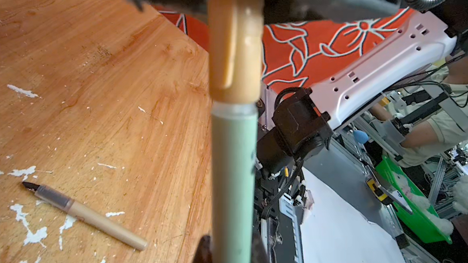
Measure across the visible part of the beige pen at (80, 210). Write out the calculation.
Actual size ≈ 12.3 cm
Opposite edges: (24, 181), (146, 246)
Size in pixels = √((146 - 24)² + (246 - 181)²) = 138 px
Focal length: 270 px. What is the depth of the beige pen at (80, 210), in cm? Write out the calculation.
Distance = focal length × actual size / size in pixels = 270 × 12.3 / 138 = 24.1 cm
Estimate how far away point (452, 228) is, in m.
1.14
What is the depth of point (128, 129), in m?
0.35
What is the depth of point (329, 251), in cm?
46.6
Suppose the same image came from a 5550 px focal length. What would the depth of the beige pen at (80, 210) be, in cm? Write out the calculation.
Distance = focal length × actual size / size in pixels = 5550 × 12.3 / 138 = 494.7 cm
